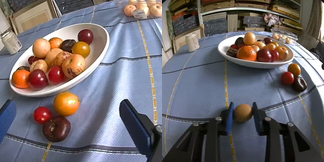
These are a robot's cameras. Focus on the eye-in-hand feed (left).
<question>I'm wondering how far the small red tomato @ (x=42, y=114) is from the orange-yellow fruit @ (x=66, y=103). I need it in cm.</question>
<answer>Around 4.5 centimeters.</answer>
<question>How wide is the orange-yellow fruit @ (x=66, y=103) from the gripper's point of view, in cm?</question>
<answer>Close to 3.9 centimeters.</answer>
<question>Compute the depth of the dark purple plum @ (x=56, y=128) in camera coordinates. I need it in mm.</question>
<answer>About 170 millimeters from the camera.</answer>
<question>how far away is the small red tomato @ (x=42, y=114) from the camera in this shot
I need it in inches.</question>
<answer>About 7.6 inches from the camera.</answer>
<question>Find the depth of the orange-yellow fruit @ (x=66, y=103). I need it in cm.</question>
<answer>Roughly 18.3 centimeters from the viewpoint.</answer>
